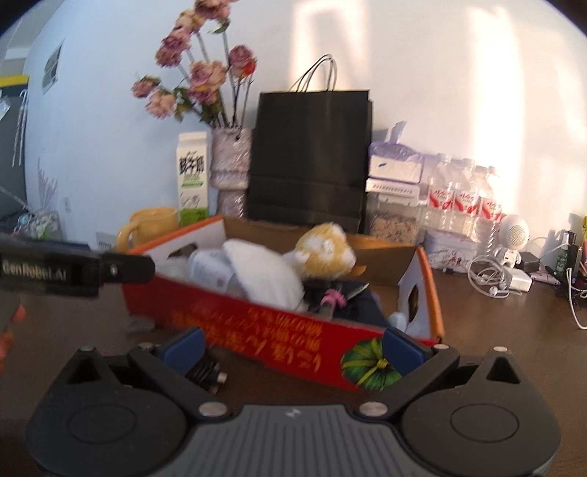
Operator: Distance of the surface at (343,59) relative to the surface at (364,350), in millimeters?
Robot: approx. 652 mm
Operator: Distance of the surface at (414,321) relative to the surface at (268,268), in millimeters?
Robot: approx. 165 mm
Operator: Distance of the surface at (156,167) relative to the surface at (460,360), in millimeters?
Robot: approx. 1005 mm
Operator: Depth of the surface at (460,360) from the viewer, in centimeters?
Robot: approx. 8.0 cm
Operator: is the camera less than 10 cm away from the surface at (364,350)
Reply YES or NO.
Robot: NO
